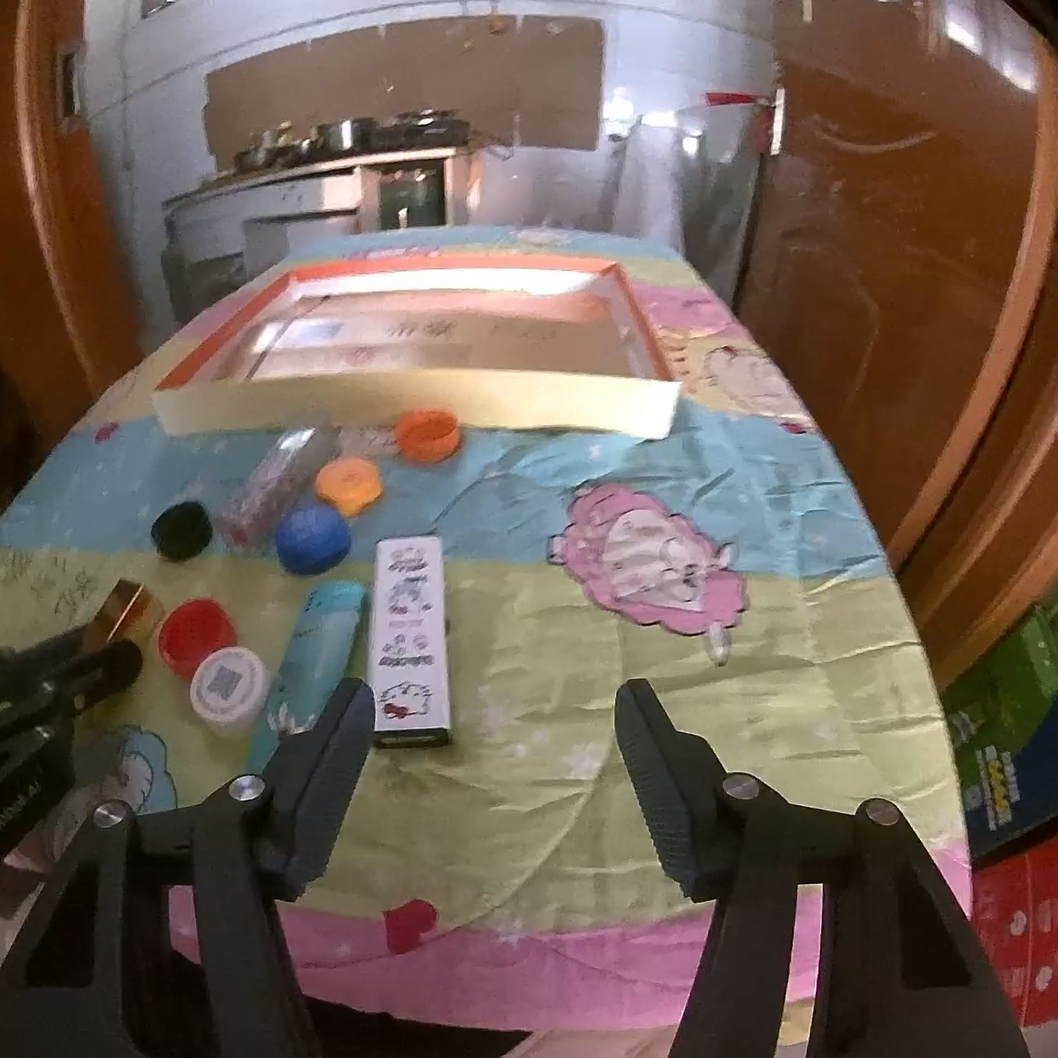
Sliding the camera sideways to centre the light blue box at (313, 660), which way should it move, right or left?
A) right
B) left
B) left

Which way should a virtual pan shift the view, left or right, so that the black cap at (183, 530) drifts toward the centre?
A) left
B) right
A) left

Relative to the red cap at (195, 636), is the camera's pointing error a rightward one?
A) no
B) yes
B) yes

